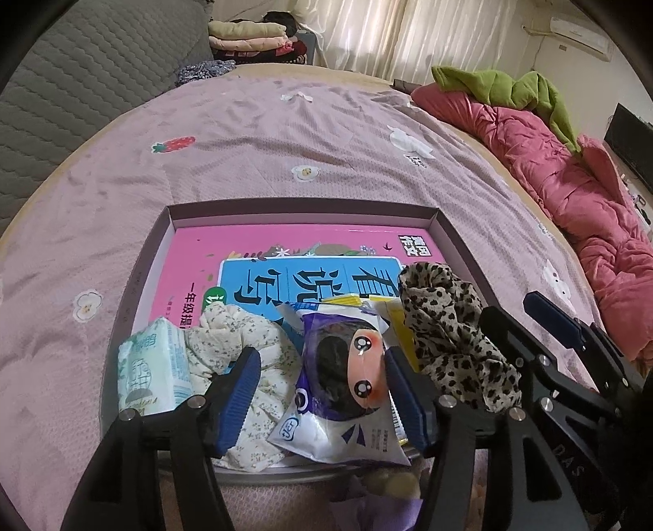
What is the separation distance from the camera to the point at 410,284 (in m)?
0.16

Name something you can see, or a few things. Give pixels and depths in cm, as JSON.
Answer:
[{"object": "pink book", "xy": [245, 253], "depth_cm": 22.1}, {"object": "tissue pack", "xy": [152, 365], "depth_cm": 10.4}, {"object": "bed", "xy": [286, 155], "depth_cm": 33.3}, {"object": "shallow box", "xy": [458, 241], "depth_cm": 24.1}]

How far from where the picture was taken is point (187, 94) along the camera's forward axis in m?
0.51

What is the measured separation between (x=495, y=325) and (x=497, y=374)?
3.1cm

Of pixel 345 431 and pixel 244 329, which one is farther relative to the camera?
pixel 244 329

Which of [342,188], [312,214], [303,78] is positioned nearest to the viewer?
[312,214]

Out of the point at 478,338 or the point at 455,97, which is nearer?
the point at 478,338

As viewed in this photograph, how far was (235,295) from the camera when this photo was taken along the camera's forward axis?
19.0cm

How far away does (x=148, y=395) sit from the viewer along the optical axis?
3.68 inches

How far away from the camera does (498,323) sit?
0.378 feet

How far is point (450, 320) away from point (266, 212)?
192 millimetres

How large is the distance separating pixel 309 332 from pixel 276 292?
0.08m

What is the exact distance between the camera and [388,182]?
1.053 feet

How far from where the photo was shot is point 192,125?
0.38m

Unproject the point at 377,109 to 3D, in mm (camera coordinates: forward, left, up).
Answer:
(573, -135, 419)

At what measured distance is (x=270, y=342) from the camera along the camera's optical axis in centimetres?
14.7

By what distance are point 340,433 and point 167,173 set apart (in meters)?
0.35

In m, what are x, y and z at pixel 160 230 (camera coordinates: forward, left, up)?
(0.200, 0.156, 0.036)
